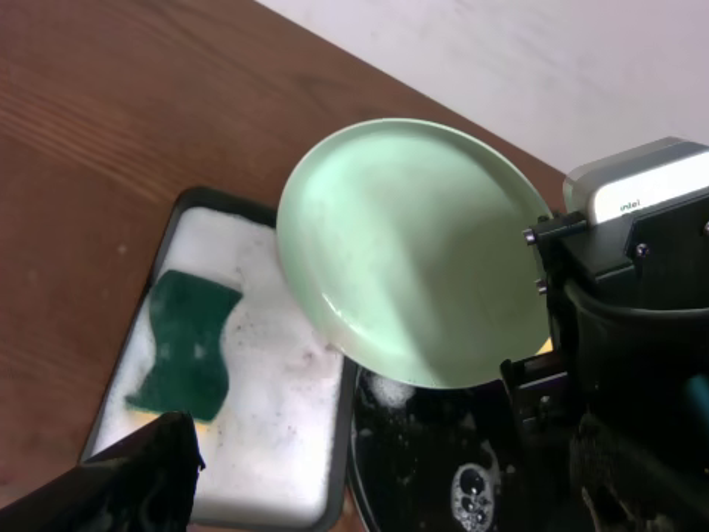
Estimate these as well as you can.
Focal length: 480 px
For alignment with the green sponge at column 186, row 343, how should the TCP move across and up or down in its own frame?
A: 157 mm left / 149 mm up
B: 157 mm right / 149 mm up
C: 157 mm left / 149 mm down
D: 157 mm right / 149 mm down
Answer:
C
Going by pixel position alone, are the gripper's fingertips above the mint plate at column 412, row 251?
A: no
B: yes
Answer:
A
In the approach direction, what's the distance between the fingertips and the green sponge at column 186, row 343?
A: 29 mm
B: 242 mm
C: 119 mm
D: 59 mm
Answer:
B
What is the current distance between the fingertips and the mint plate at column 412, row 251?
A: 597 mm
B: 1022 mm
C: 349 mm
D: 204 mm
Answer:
D
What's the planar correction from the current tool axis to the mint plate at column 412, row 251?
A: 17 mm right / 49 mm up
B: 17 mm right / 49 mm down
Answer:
B
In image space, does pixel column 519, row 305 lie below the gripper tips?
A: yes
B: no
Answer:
B
